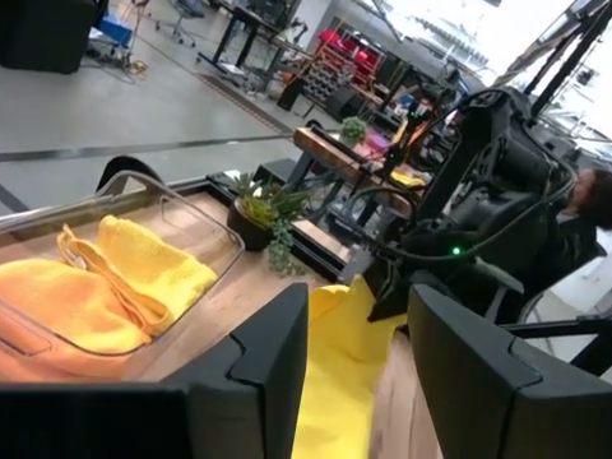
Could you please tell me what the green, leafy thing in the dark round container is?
It is a potted plant that looks like a succulent.
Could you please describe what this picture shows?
A gripper's dark fingers frame a wooden work surface with a clear container of orange and yellow cloths, a yellow cloth, a potted plant and a black robot arm, with a cluttered workshop behind.
Please tell me the depth of the point at 601,203 as seen from the camera.
1.5 feet
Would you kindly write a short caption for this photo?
Robot grippers work with colorful cloths on a wooden table in a workshop.
